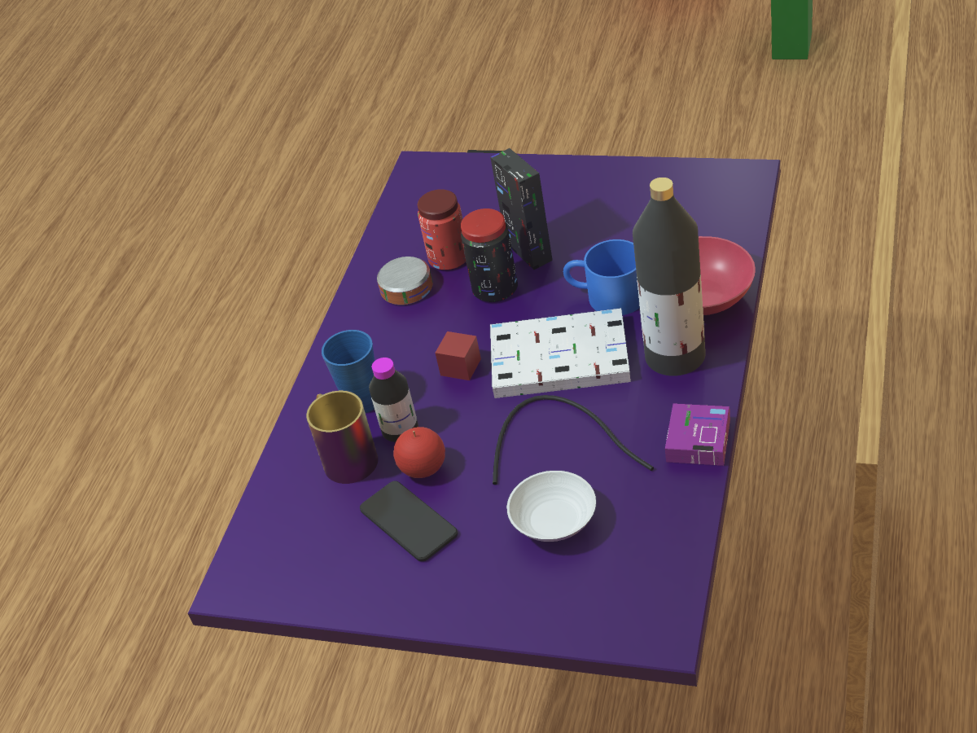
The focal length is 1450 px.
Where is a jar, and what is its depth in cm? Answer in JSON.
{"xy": [488, 255], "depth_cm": 218.3}
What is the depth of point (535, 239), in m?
2.26
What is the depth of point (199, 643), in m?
2.96
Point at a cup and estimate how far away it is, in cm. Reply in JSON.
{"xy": [351, 363], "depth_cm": 203.7}
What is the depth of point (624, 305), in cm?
217.8
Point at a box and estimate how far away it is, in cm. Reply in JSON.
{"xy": [698, 434], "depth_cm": 195.5}
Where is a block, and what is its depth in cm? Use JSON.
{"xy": [457, 355], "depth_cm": 211.0}
